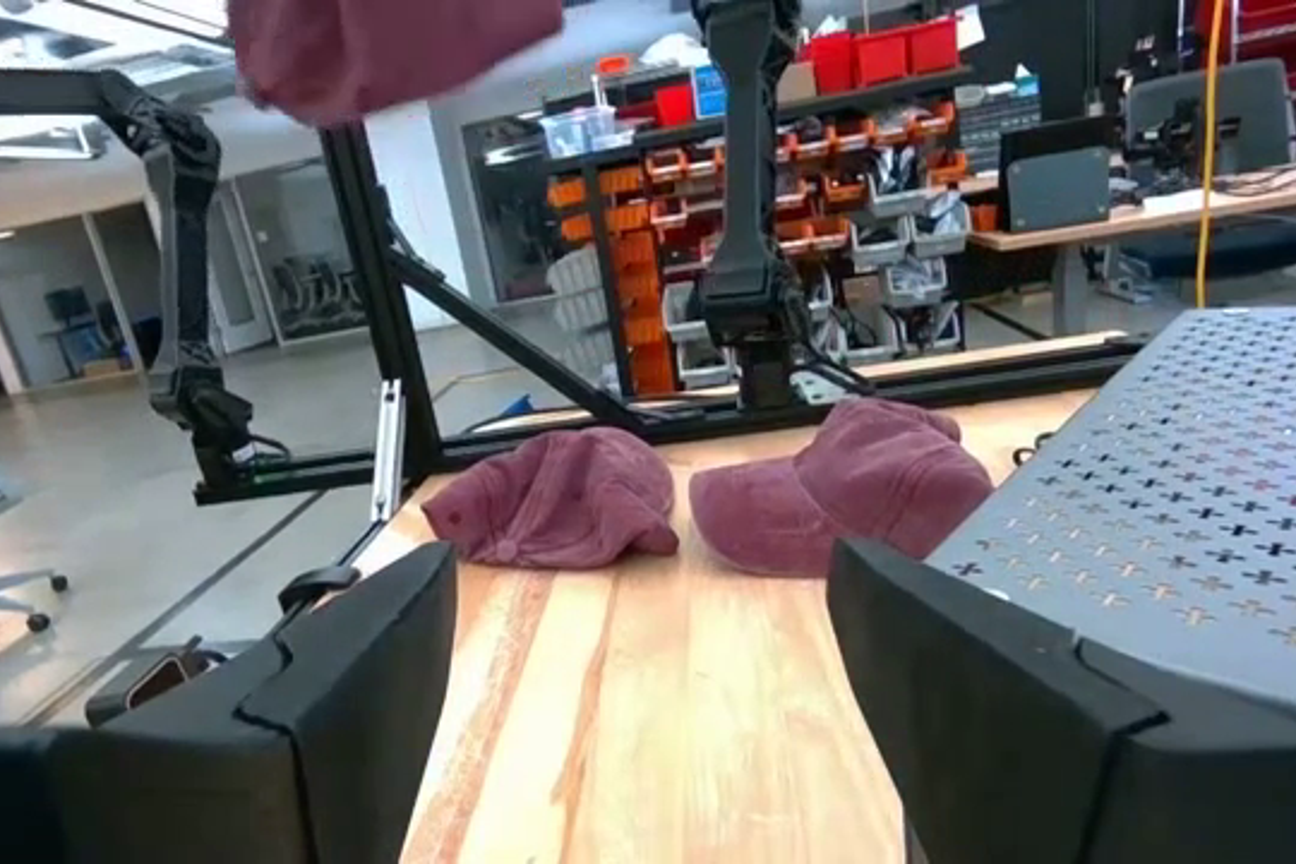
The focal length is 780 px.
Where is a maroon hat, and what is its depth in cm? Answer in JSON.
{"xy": [565, 502], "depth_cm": 60.0}
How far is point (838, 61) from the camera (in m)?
2.23
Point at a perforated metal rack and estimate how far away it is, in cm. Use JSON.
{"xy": [1150, 536], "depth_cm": 20.6}
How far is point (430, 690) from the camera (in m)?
0.09
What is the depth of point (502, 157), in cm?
523.3
